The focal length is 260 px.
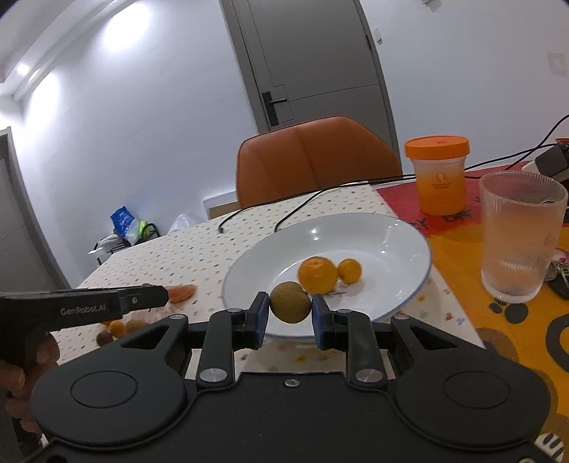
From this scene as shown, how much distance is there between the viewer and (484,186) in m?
0.186

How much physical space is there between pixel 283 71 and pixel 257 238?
146.3 cm

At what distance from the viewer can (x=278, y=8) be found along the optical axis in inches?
49.83

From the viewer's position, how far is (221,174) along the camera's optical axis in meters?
1.763

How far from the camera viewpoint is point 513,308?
167 mm

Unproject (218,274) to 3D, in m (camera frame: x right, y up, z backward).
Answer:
(-0.103, -0.054, -0.362)

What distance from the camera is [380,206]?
0.419 metres

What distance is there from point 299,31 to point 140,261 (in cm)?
164.9

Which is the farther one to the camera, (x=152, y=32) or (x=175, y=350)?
(x=152, y=32)

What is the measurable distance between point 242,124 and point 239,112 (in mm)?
83

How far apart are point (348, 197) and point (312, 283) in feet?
0.986

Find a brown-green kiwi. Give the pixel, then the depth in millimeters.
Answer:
(289, 301), 131 millimeters

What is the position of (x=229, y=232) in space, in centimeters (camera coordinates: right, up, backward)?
(-12.1, 0.6, -50.4)

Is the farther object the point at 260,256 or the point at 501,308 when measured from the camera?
the point at 260,256

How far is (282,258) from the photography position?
32.4 centimetres

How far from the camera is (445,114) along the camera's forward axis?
36.79 inches

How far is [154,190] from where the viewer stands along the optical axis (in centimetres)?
180.3

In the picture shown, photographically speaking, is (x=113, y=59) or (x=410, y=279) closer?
(x=410, y=279)
